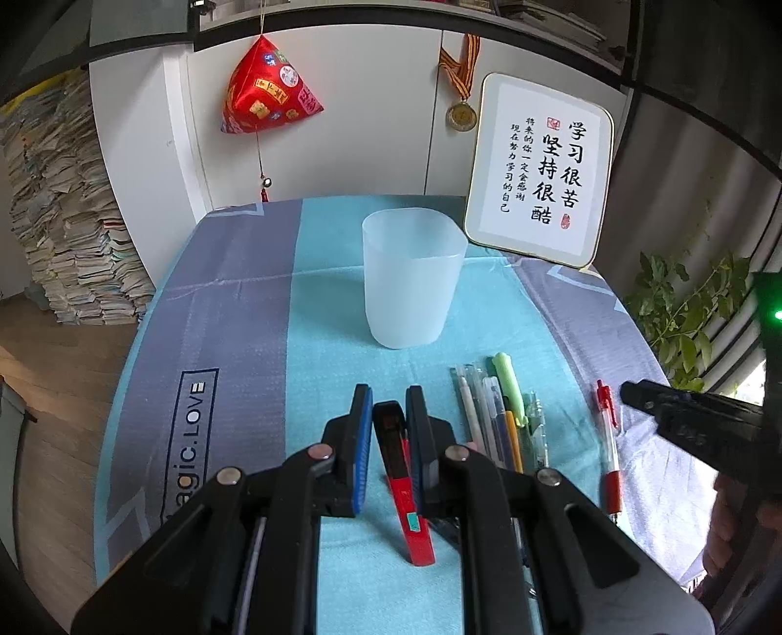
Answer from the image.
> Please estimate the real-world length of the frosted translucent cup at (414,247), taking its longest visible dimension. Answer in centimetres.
11.0 cm
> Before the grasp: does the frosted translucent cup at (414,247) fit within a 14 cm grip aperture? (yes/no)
yes
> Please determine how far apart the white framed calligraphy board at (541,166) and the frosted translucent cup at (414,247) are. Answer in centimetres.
23.0 cm
